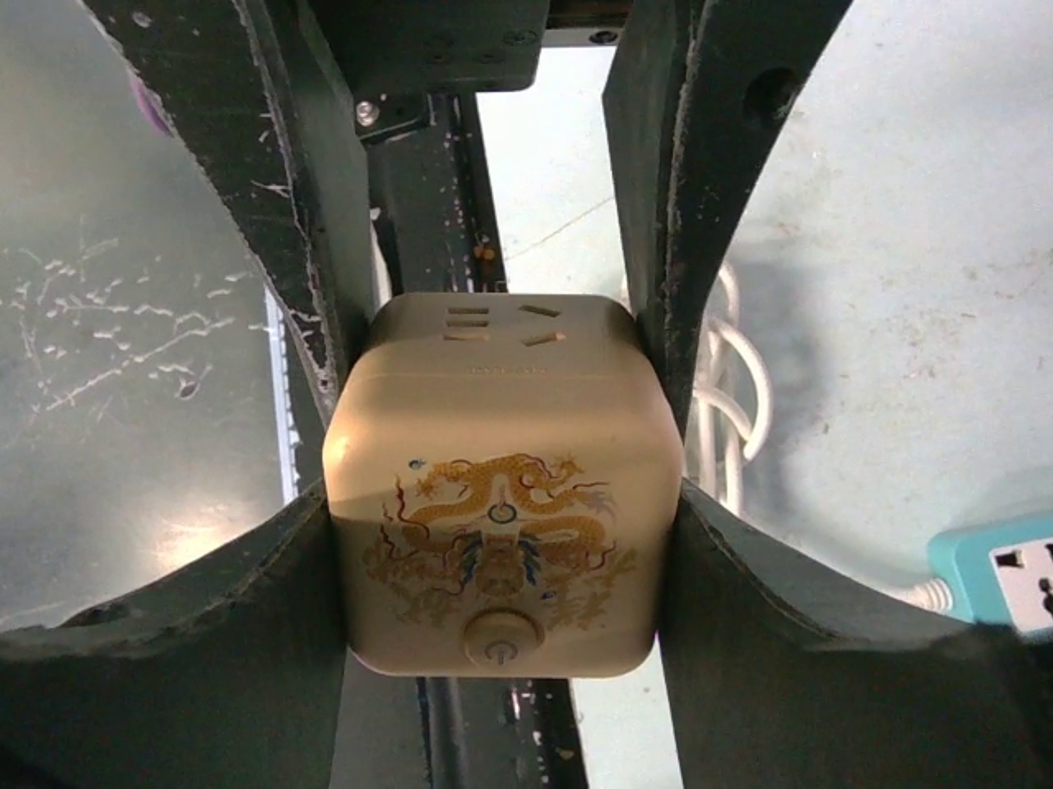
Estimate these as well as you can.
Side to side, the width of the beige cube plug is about 5.4 cm.
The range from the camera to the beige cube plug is 10.7 cm.
